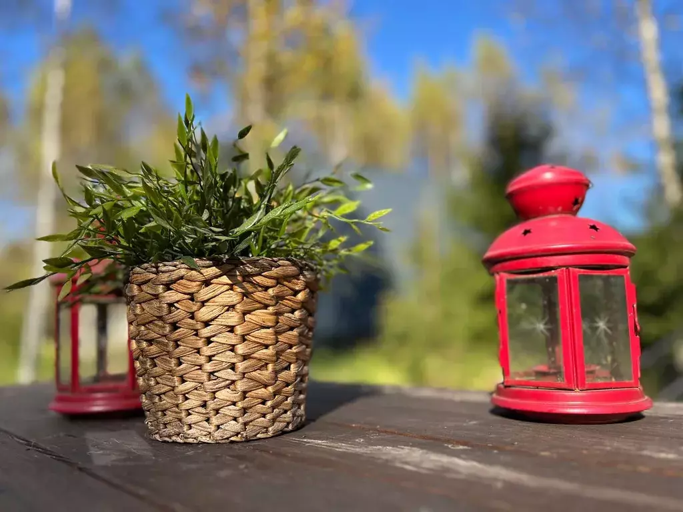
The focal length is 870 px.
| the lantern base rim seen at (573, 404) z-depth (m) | 0.651 |
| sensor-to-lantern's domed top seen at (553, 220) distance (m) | 0.700 |
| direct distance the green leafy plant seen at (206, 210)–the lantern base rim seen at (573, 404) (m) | 0.308 |
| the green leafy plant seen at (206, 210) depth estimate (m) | 0.634 |
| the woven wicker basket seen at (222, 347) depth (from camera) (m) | 0.607 |
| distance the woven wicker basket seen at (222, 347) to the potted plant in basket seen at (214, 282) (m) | 0.046 |
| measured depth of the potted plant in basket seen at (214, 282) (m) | 0.608 |
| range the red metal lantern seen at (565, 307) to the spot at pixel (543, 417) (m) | 0.087 |
